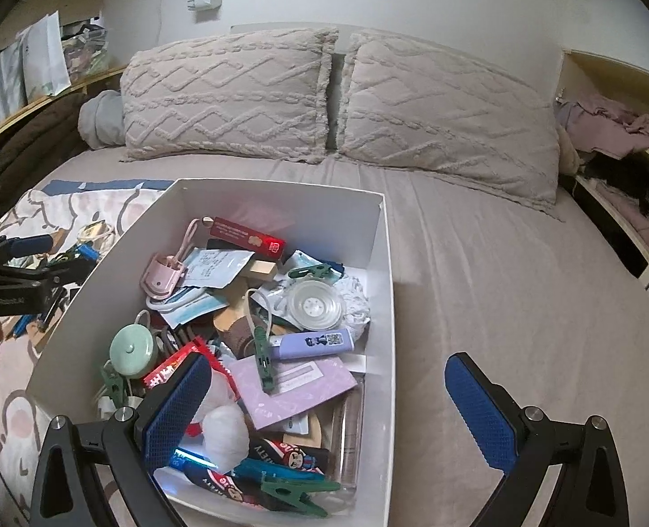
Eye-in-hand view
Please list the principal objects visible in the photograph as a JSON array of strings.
["bed", "pillows", "white box", "green clips", "purple box", "purple tube", "red boxes", "cotton balls", "white cord", "robot grippers"]
Taking depth into account, what's the distance between the red carton located at (247, 238) and point (523, 75)? Round it. Answer in a sentence.
Measured in 3D, the distance from the red carton located at (247, 238) to point (523, 75) is 104 centimeters.
how much further back is the bed located at (484, 281) compared to the point located at (312, 343)
Round it. Answer in a sentence.
From the camera, the bed located at (484, 281) is more distant than the point located at (312, 343) by 15 centimeters.
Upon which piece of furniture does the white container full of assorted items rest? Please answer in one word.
Bed
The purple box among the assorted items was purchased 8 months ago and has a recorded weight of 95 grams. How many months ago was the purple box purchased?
The purple box was purchased 8 months ago.
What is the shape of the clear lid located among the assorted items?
Round and flat
